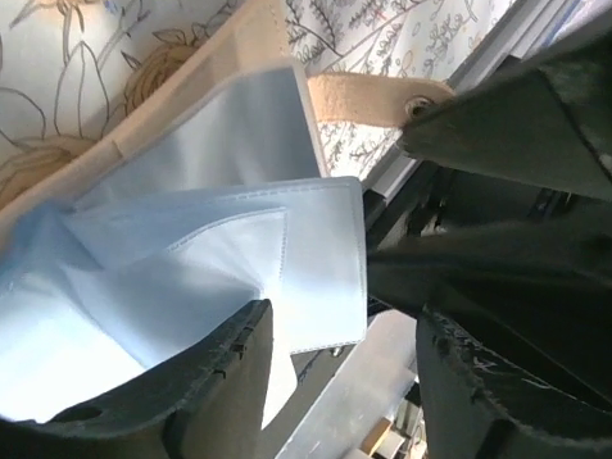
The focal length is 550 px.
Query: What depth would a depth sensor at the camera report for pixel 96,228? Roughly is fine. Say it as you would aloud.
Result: twelve centimetres
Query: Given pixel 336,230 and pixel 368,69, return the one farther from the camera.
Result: pixel 368,69
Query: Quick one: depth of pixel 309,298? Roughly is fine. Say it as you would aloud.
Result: fourteen centimetres
